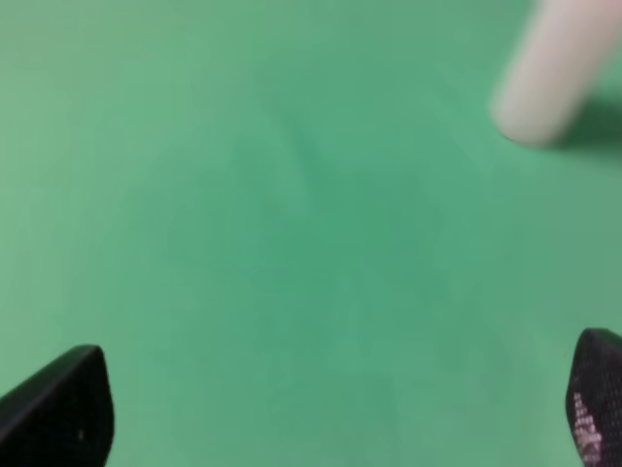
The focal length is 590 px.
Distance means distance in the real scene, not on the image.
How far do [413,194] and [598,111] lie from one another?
14.3cm

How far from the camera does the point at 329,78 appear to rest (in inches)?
16.14

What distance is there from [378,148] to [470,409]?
16.9 centimetres

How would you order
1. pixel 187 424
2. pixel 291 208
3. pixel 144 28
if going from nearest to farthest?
pixel 187 424 → pixel 291 208 → pixel 144 28

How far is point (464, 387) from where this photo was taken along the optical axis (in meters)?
0.32

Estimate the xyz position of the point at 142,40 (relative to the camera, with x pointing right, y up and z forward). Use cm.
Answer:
(-11.8, 13.4, 42.2)

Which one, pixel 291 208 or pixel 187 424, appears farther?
pixel 291 208

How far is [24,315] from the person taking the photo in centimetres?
33.8

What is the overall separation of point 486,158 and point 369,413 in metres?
0.18

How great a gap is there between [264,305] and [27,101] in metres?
0.22

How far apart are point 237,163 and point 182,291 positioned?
0.09 m

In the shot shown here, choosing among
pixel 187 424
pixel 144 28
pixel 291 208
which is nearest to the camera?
pixel 187 424

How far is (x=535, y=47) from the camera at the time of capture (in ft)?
1.11

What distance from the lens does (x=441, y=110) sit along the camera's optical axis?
400 mm

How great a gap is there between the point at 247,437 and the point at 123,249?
5.21 inches

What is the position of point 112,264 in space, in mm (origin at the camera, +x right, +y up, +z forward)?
(-117, -20, 352)

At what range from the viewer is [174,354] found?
0.33 m

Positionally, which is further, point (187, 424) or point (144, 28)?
point (144, 28)

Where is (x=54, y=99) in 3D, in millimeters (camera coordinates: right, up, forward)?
(-171, 87, 400)

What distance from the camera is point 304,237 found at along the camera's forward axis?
14.16 inches

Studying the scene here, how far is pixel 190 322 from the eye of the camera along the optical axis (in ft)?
1.11

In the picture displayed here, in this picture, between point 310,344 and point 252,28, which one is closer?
point 310,344

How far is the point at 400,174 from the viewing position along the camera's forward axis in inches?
14.93
